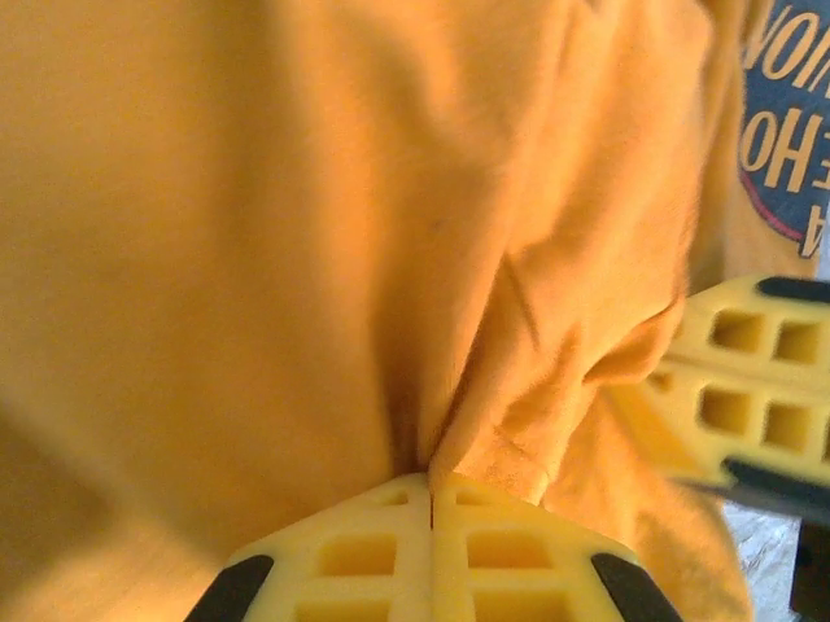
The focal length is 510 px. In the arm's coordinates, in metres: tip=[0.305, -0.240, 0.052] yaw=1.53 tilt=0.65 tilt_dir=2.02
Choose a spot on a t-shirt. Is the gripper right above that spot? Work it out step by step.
T-shirt: at (519, 428)
Where the gripper would land: (394, 476)
Offset right in the picture ≈ 0.027 m
Offset up in the picture ≈ 0.007 m
Picture right, in the arm's axes = (cos(yaw), sin(yaw)) = (cos(1.53), sin(1.53)) = (0.041, 0.999)
Picture up, in the arm's axes = (-sin(yaw), cos(yaw)) = (-0.999, 0.041)
Move = offset right · picture right + offset up · picture up = 0.027 · (0.041, 0.999) + 0.007 · (-0.999, 0.041) = (-0.006, 0.027) m
Target = tip + move = (0.305, -0.240) + (-0.006, 0.027) = (0.299, -0.213) m
Distance to move = √((-0.006)² + 0.027²) = 0.028 m
Lined up (within 0.02 m)? 0.028 ≥ 0.02, so no
